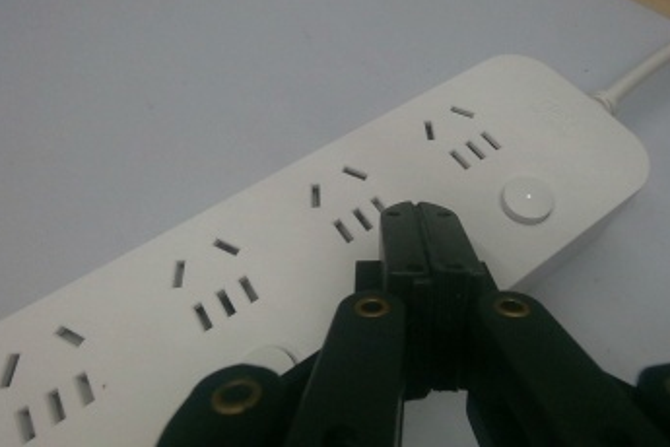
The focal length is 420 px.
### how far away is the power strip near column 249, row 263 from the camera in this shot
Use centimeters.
11.3 cm

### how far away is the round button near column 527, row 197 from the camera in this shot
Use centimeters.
12.1 cm

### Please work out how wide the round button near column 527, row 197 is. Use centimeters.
1.4 cm

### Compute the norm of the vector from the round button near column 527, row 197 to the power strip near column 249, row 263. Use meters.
0.080 m

